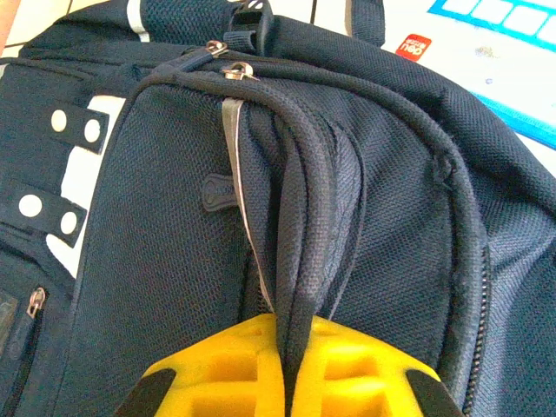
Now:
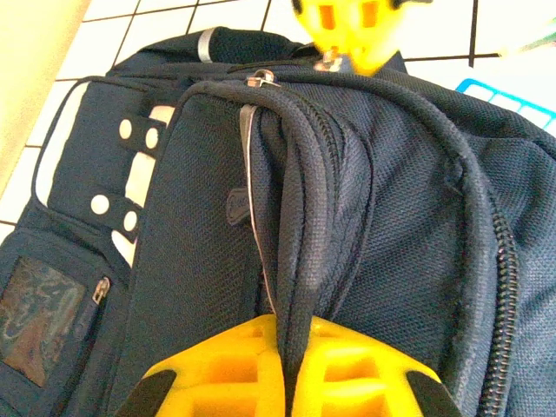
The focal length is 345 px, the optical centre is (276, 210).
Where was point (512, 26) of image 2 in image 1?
out of view
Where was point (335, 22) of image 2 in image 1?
out of view
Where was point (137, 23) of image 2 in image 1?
out of view
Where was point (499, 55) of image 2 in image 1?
out of view
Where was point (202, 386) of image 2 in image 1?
on the gripper
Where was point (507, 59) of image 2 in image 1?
out of view
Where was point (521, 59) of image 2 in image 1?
out of view
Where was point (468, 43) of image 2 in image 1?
out of view
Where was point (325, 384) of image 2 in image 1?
on the gripper
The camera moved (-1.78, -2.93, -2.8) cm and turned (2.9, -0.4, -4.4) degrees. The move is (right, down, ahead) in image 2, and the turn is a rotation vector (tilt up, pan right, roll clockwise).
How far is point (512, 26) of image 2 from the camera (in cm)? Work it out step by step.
Match in image 1: out of view, so can't triangulate
Estimated depth ≈ 27.1 cm
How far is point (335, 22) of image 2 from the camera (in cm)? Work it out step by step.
Match in image 1: out of view, so can't triangulate
Estimated depth ≈ 14.3 cm
